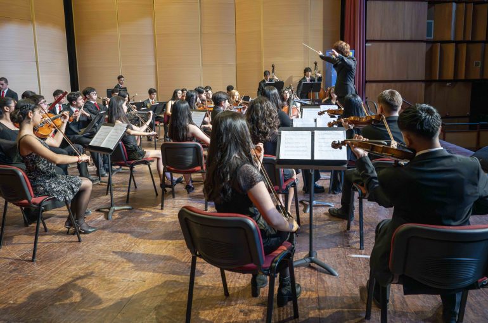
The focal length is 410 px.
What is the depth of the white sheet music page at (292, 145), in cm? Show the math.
Opposite edges: (279, 145), (311, 145)
Actual size ~ 23.1 cm
Apparent size = 311 - 279 = 32 px
Depth = focal length * actual size / apparent size = 410 * 23.1 / 32 = 296.0 cm
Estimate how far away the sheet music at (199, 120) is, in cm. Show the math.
Opposite edges: (199, 111), (199, 127)
Actual size ~ 23.5 cm
Apparent size = 127 - 111 = 16 px
Depth = focal length * actual size / apparent size = 410 * 23.5 / 16 = 602.2 cm
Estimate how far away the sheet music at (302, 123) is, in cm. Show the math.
Opposite edges: (292, 122), (315, 122)
Actual size ~ 26.7 cm
Apparent size = 315 - 292 = 23 px
Depth = focal length * actual size / apparent size = 410 * 26.7 / 23 = 476.0 cm
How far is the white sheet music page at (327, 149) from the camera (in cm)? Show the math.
Opposite edges: (313, 147), (346, 147)
Actual size ~ 23.1 cm
Apparent size = 346 - 313 = 33 px
Depth = focal length * actual size / apparent size = 410 * 23.1 / 33 = 287.0 cm
